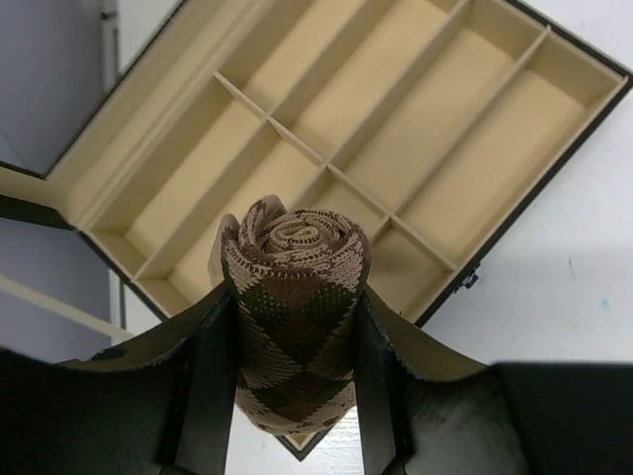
**Tell me whether pixel x=66, y=233 is closer to the camera than pixel x=476, y=124. Return JSON.**
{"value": false}

**What is the distance between the camera and pixel x=246, y=22, in cm? Return JSON.**
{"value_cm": 30.0}

**Checking: how far is pixel x=120, y=231 from my camera right now, in cm? Return JSON.**
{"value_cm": 33.3}

**how far is pixel x=480, y=327 from pixel x=476, y=124 in real life
(Unit: cm) Return JSON.**
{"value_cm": 15.6}

